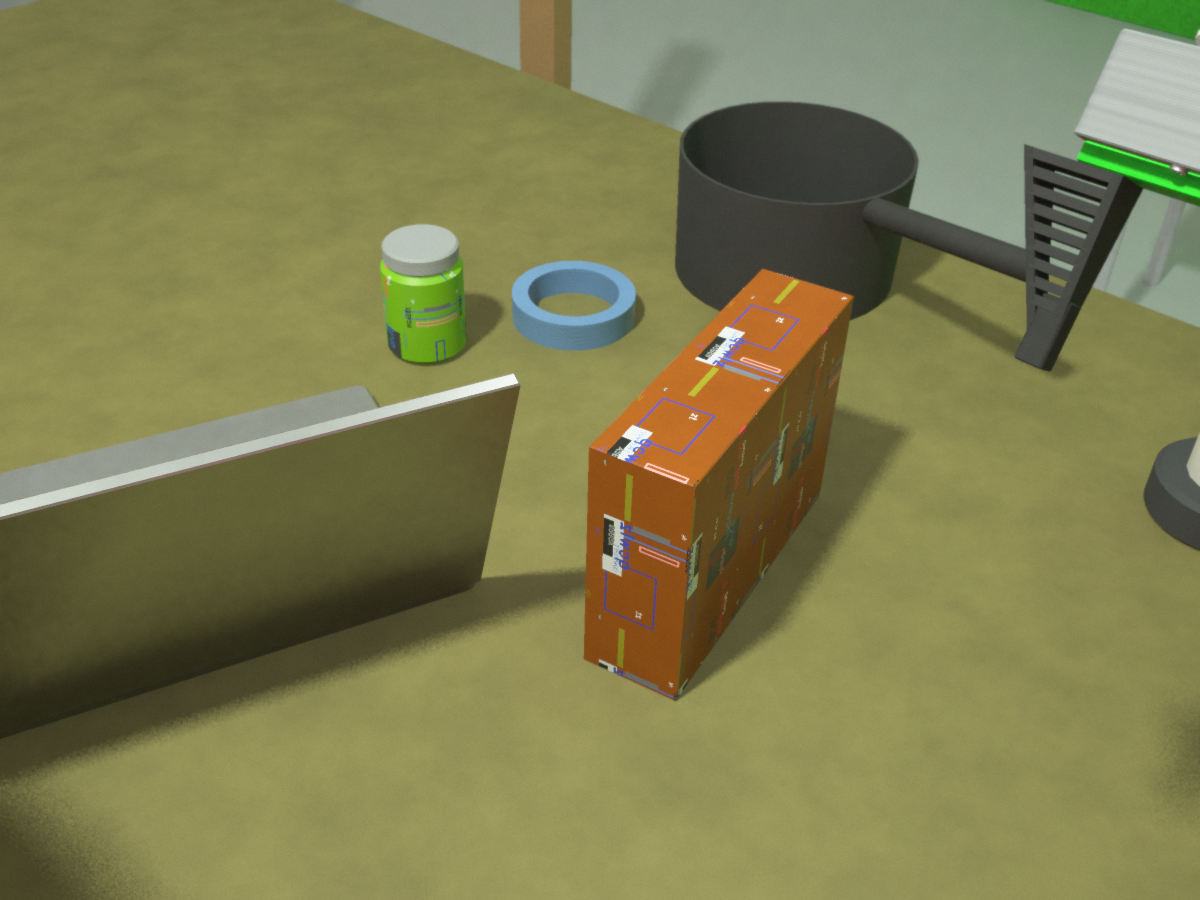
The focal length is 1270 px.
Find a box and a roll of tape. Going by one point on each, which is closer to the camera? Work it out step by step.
Box: pixel (709, 479), depth ≈ 65.9 cm
Roll of tape: pixel (573, 326), depth ≈ 101.6 cm
Comparison: 65.9 < 101.6
Closer to the camera: box
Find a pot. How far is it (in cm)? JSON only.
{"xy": [801, 232], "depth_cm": 100.9}
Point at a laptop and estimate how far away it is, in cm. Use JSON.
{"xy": [239, 540], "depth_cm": 64.5}
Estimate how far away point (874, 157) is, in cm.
113.4
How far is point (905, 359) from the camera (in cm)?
103.2
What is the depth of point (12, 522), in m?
0.553
